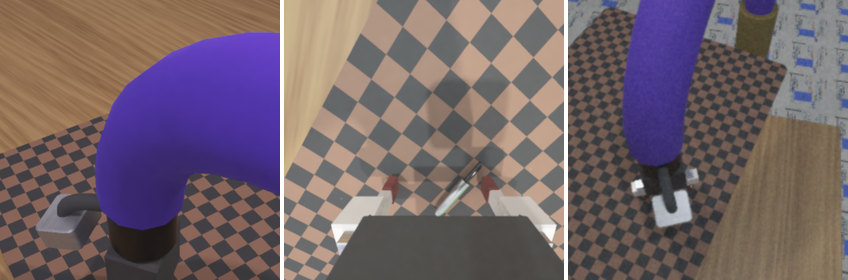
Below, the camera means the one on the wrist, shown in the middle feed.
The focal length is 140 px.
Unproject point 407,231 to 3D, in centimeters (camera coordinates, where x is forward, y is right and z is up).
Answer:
(4.4, -0.5, -2.8)

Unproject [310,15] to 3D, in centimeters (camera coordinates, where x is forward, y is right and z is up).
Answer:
(8.3, -6.3, 7.1)

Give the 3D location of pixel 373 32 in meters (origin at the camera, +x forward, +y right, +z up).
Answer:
(0.081, -0.028, 0.062)

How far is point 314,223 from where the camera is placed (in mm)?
132

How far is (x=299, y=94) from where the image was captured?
3.85 inches

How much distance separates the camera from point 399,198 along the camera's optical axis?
11.6 centimetres

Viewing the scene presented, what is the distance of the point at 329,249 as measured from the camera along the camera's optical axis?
0.142 metres

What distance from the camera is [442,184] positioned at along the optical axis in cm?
10.9

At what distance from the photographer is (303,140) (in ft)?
0.357

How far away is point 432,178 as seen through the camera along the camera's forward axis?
0.108 metres

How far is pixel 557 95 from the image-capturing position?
0.266 feet

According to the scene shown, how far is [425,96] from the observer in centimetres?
8.9
